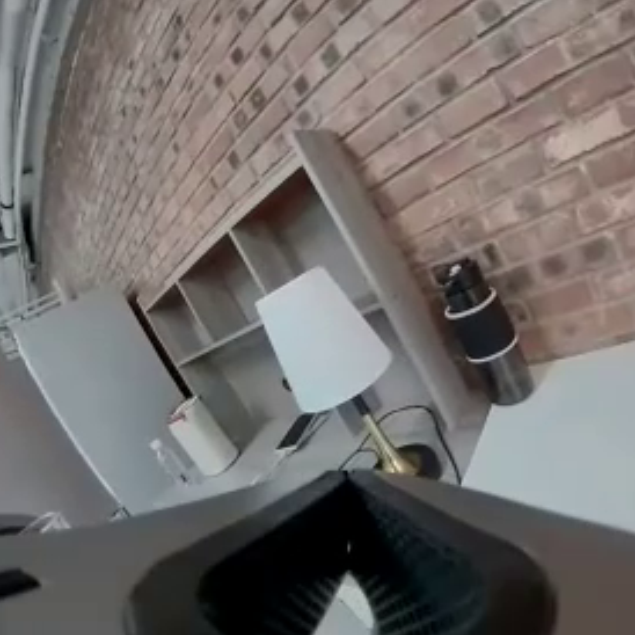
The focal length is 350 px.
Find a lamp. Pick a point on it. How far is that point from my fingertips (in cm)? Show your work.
Where the fingertips would meet: pixel (327, 464), depth ~ 10.7 cm
Lamp: pixel (330, 353), depth ~ 46.2 cm
Forward = object depth - fingertip depth = 46.2 - 10.7 = 35.5 cm
Right of the fingertips ~ -1.9 cm
Down from the fingertips ~ 1.9 cm
Total distance = sqrt(forward**2 + right**2 + down**2) = sqrt(35.5**2 + (-1.9)**2 + 1.9**2) = 35.6 cm
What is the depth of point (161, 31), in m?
0.768
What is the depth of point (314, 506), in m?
0.086
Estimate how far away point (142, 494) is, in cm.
120.9
